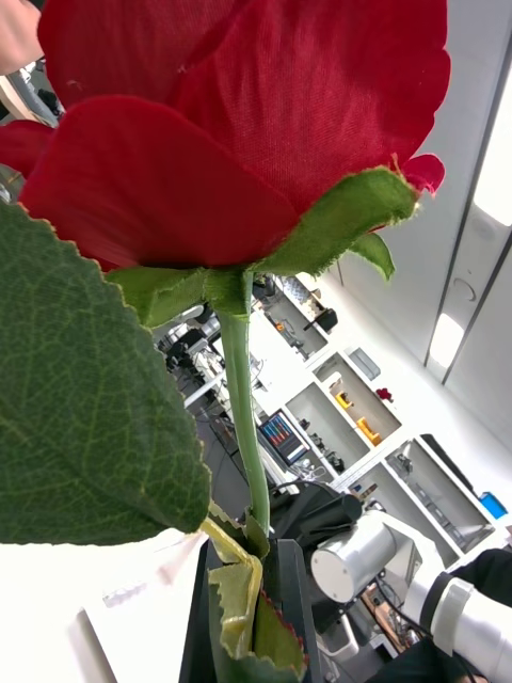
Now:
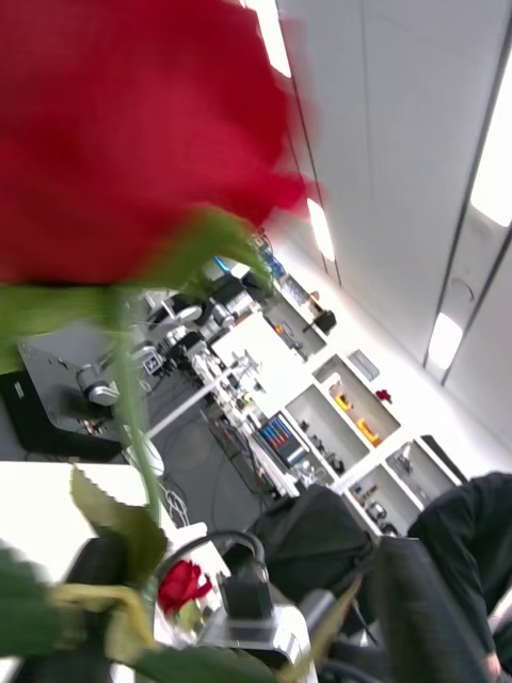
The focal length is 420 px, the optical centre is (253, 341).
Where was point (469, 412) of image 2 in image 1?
[470, 412]
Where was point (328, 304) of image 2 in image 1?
[329, 302]
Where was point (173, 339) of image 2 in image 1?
[174, 336]
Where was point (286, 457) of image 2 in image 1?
[286, 455]
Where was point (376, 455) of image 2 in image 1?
[375, 453]
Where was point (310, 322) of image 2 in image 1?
[312, 320]
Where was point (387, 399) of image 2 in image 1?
[388, 398]
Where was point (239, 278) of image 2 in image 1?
hidden
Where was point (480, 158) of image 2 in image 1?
[483, 158]
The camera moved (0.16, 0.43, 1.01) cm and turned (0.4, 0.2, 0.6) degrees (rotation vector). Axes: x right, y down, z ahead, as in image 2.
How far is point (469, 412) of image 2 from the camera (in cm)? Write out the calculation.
Match in image 1: (470, 412)
Lens distortion: small
With the camera's turn undone = (470, 412) rotated by (-0.4, -0.2, -0.6) degrees = (469, 413)
Disparity in y = 413 − 412 = 1 px, too small to triangulate
Depth ≈ 534.8 cm
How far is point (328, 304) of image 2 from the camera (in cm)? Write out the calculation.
Match in image 1: (329, 302)
Lens distortion: small
With the camera's turn undone = (329, 302) rotated by (-0.4, -0.2, -0.6) degrees = (327, 304)
Disparity in x = 327 − 328 = -1 px, too small to triangulate
Depth ≈ 631.0 cm
